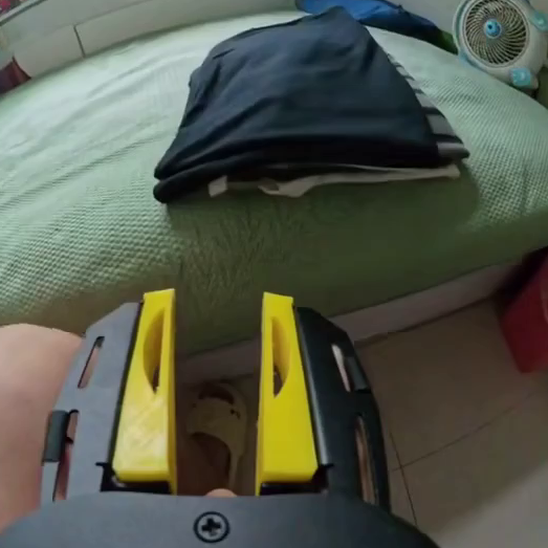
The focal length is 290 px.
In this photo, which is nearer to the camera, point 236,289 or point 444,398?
point 236,289

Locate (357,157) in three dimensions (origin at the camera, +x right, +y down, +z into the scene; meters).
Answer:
(0.080, -0.108, 0.263)

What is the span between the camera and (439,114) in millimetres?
306

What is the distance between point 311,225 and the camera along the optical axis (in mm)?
287

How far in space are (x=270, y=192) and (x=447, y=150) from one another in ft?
0.71

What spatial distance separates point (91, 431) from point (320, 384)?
0.06 meters

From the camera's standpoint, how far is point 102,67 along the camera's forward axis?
820mm

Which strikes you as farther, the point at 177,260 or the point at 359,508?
the point at 177,260

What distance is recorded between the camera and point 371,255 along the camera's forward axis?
0.984 feet

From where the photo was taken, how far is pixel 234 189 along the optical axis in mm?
284

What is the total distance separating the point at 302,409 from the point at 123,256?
0.26 metres

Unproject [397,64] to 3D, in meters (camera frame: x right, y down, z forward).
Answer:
(0.188, -0.301, 0.353)

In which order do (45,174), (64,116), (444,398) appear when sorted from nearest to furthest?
1. (45,174)
2. (64,116)
3. (444,398)

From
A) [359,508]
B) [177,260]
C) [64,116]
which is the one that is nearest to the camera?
[359,508]

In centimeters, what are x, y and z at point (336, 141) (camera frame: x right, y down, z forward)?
(5.8, -11.7, 24.9)

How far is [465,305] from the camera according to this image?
0.77 metres

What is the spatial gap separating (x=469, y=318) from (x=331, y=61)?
763 millimetres

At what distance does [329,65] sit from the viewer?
0.31m

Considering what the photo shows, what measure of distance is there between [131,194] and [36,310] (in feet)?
0.57

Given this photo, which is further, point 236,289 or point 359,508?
point 236,289

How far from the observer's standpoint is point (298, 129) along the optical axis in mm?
250

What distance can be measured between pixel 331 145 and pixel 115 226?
0.754 feet

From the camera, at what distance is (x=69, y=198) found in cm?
32.2
